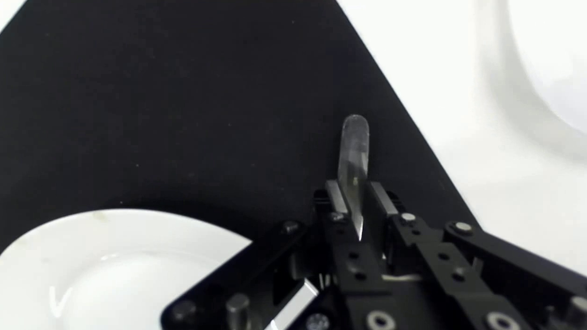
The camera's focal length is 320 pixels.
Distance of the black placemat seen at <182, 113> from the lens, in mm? Approx. 167 mm.
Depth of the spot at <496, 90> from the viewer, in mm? Approx. 158 mm.
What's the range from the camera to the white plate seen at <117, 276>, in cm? Approx. 21 cm.
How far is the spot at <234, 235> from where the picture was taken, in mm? Approx. 173 mm.
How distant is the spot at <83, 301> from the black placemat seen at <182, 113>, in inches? Approx. 6 in.
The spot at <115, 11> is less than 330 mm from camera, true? Yes.
